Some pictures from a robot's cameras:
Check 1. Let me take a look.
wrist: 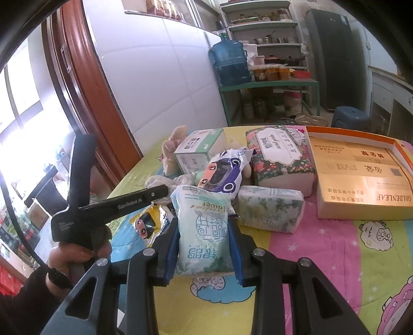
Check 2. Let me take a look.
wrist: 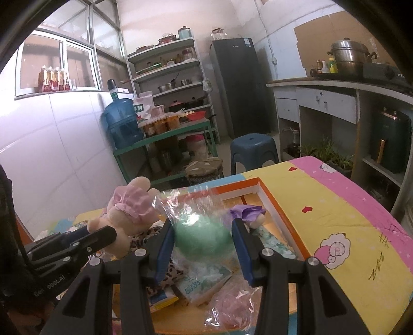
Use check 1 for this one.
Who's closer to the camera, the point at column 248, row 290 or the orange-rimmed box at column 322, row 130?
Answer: the point at column 248, row 290
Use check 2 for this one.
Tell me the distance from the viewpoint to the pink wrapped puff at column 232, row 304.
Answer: about 9.4 cm
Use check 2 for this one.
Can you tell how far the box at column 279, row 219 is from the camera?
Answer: about 20.3 cm
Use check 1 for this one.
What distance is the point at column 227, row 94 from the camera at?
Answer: about 132.6 cm
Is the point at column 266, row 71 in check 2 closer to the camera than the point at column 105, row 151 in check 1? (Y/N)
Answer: N
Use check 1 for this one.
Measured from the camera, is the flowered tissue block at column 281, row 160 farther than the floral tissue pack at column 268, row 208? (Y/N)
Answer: Y
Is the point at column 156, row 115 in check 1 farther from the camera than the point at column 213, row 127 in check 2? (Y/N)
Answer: N
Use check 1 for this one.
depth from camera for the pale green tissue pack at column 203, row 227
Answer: about 10.4 cm
